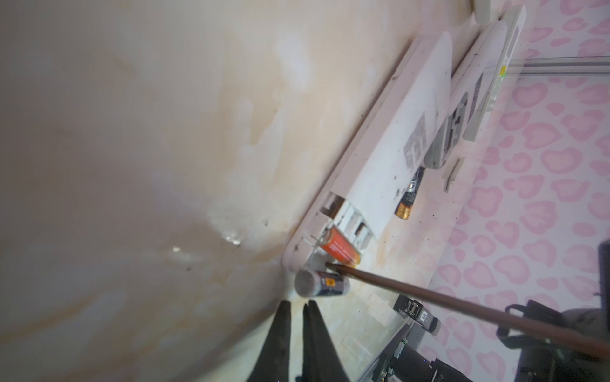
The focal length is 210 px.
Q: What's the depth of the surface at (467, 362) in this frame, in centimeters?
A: 62.5 cm.
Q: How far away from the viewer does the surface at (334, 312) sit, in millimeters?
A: 154 mm.
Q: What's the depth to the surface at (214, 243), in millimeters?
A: 64 mm.
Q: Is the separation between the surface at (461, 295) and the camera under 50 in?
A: Yes.
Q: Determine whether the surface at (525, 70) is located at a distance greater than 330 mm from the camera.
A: Yes.
